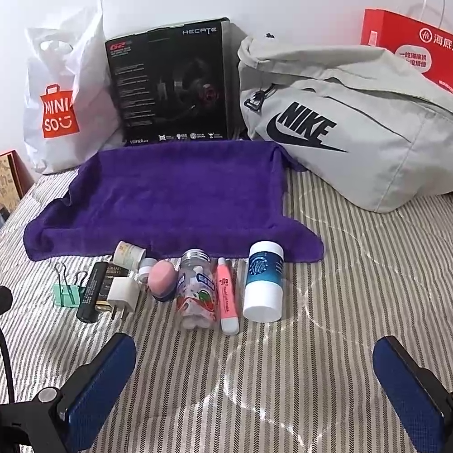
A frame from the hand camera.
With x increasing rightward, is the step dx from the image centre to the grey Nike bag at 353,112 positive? yes
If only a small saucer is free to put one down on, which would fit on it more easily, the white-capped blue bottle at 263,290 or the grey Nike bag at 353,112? the white-capped blue bottle
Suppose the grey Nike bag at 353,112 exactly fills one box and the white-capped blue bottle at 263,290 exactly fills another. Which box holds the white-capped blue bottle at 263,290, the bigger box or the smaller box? the smaller box
